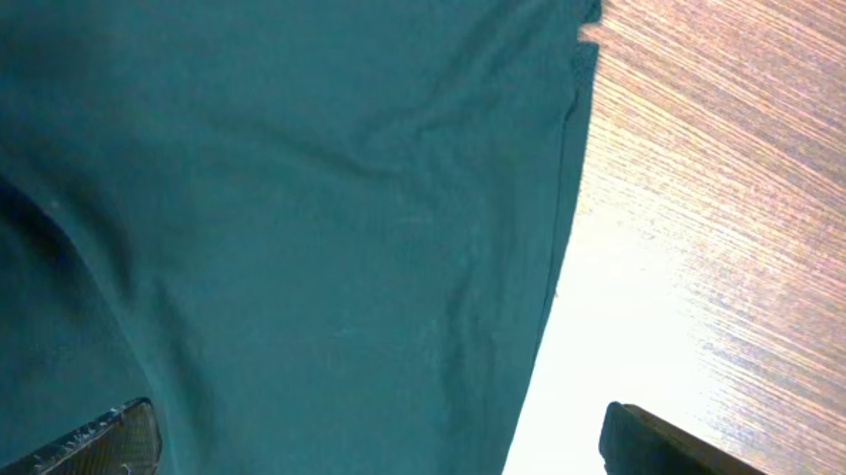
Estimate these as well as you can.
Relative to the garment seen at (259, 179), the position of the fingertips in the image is lower.
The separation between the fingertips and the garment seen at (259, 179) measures 18.9 centimetres.
